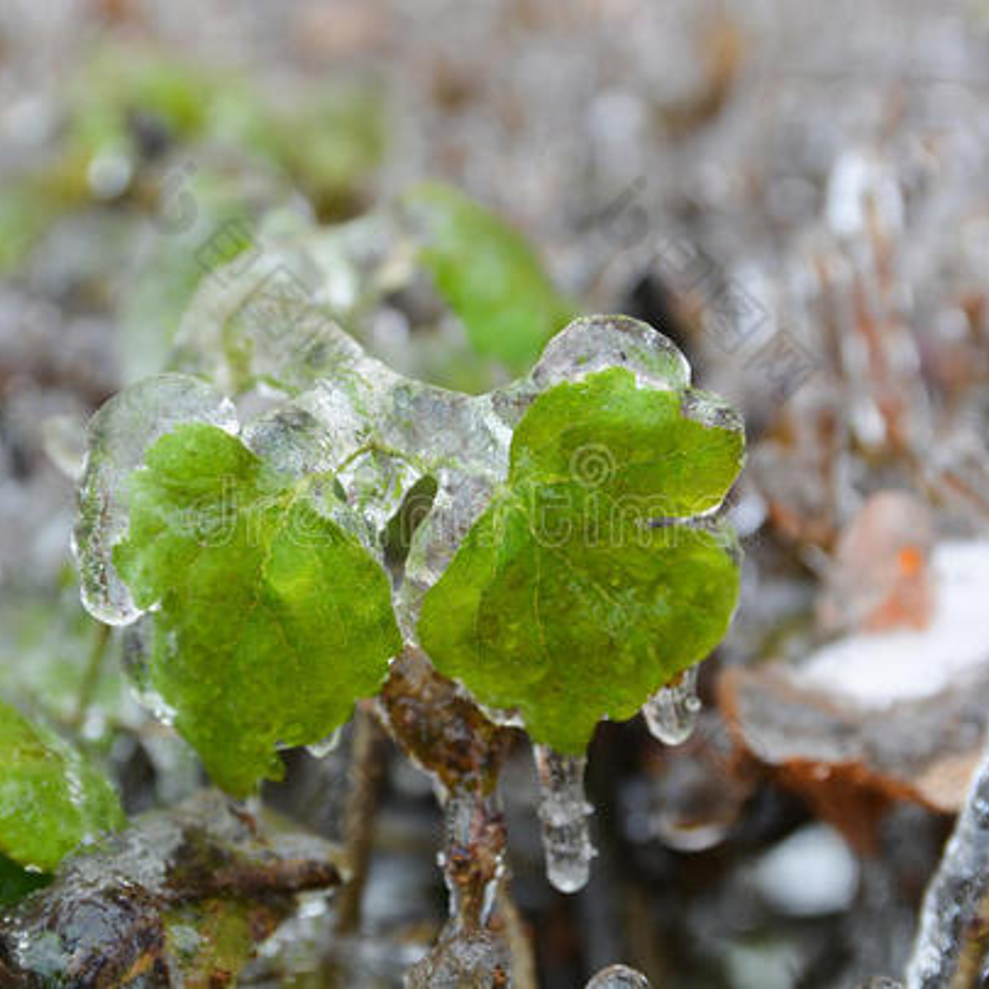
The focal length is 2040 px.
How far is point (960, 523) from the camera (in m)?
0.204
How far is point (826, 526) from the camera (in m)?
0.204
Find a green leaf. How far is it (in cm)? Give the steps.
Pixel: (589, 560)
Edges: (516, 706), (672, 394)
Apparent size = √((672 - 516)² + (706 - 394)²) = 349 px
True size ≈ 2.5 cm
Distance = focal length × true size / apparent size = 2040 × 2.5 / 349 = 14.6 cm
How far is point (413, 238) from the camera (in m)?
0.200
